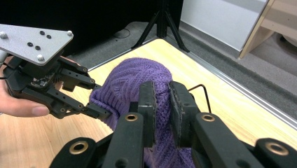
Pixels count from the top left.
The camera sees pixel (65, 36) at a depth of nineteen centimetres.
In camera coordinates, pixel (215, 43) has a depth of one hundred forty-seven centimetres.
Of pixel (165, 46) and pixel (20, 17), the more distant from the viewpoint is pixel (20, 17).
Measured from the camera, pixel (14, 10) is one hundred three centimetres away.
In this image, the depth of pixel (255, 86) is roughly one hundred seventeen centimetres.
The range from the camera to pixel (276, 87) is one hundred fifteen centimetres.
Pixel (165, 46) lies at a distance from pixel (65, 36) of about forty-four centimetres.
